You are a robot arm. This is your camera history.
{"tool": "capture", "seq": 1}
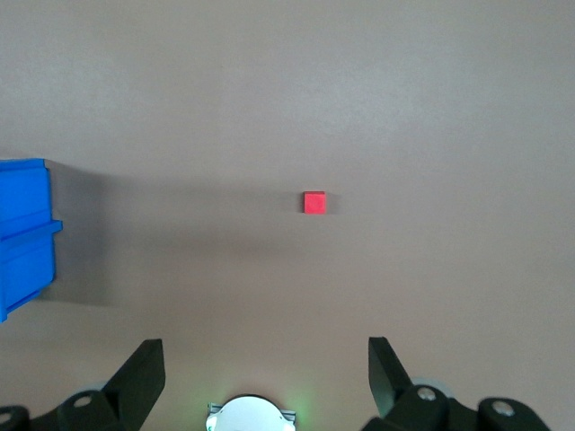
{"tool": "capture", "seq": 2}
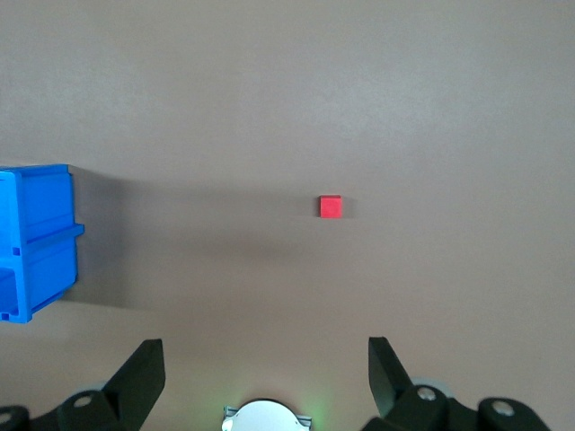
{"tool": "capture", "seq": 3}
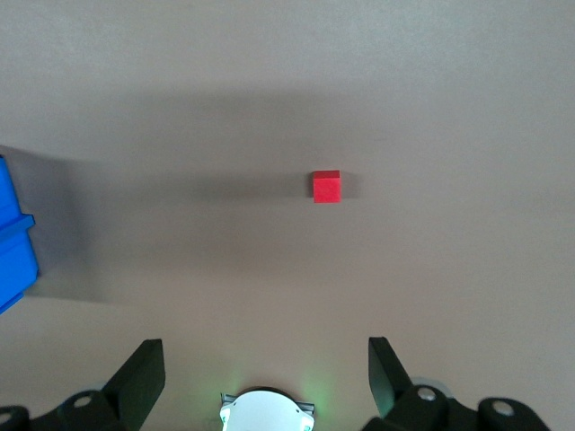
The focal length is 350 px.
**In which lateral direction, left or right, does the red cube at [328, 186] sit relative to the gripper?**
right

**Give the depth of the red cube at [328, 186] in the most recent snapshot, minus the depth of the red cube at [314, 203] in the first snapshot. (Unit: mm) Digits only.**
-139

